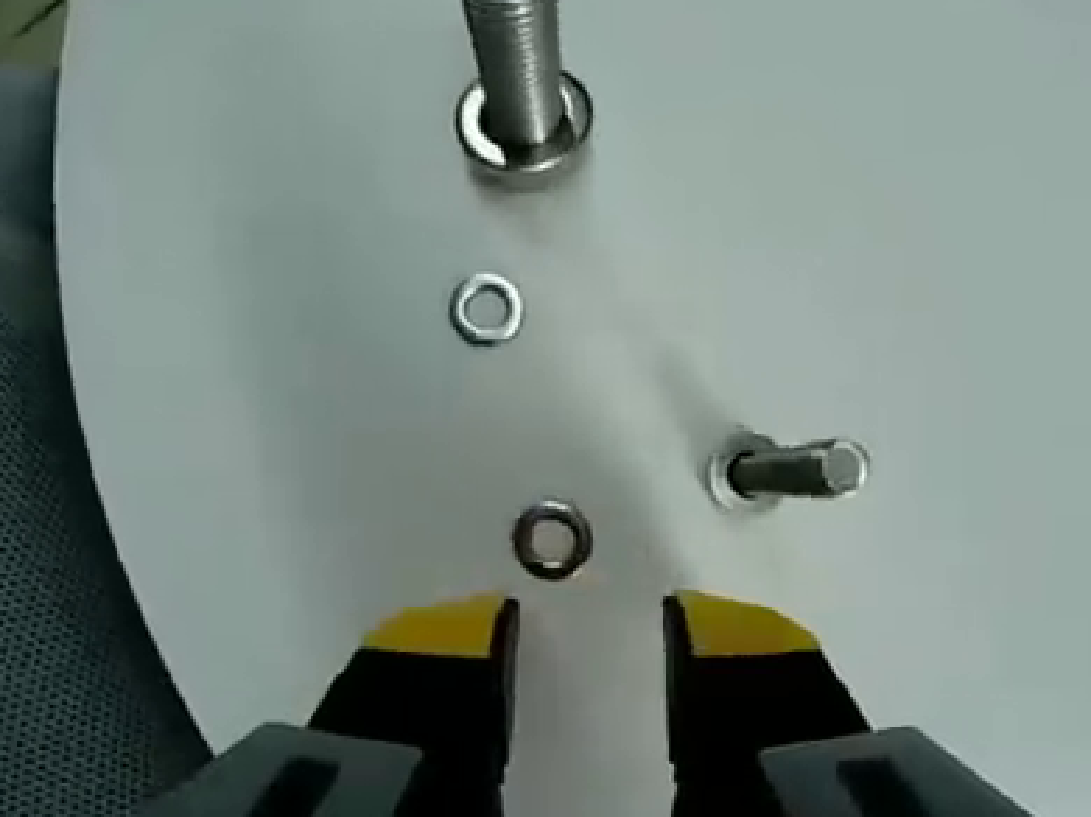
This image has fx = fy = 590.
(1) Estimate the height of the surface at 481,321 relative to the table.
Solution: 0.000 metres
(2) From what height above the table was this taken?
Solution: 0.146 metres
